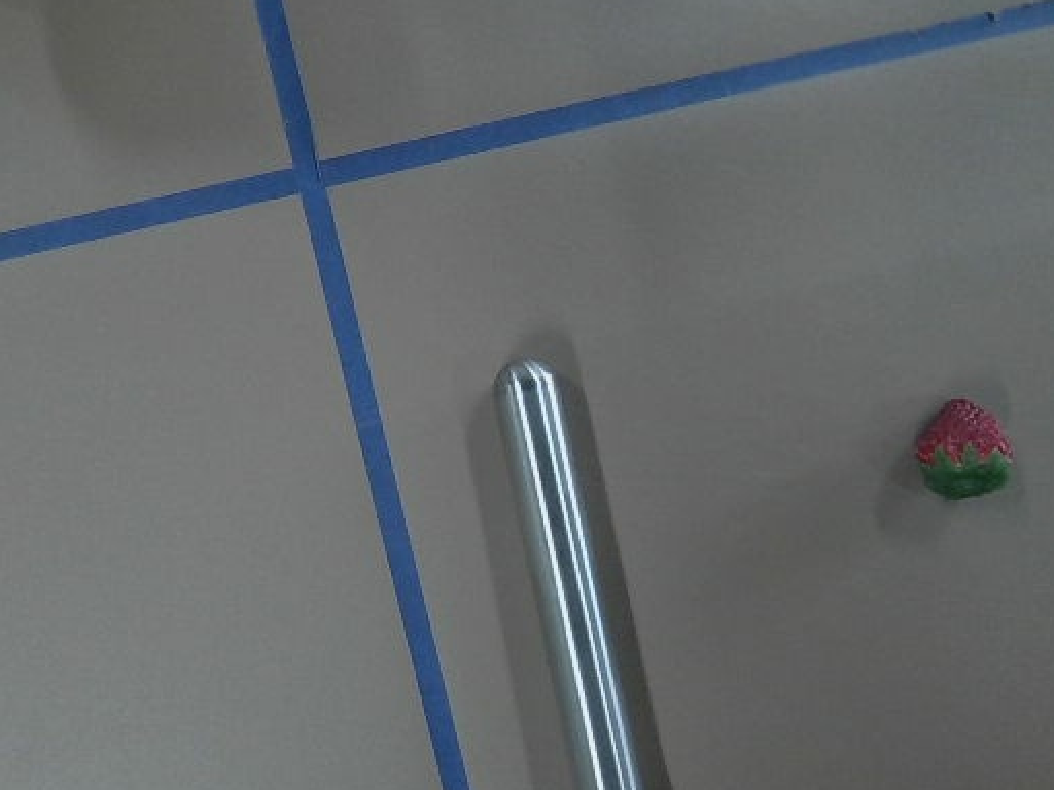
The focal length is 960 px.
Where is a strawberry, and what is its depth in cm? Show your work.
Position in the image: (966, 453)
Endpoints: (937, 492), (995, 418)
Span in pixels = √((995 − 937)² + (492 − 418)²) = 94 px
True span ≈ 3.3 cm
Distance from the camera = focal length × true span ÷ span in pixels = 960 × 3.3 ÷ 94 = 33.7 cm
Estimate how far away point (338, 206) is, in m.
0.35
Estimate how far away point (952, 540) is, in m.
0.37
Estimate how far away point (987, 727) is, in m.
0.37
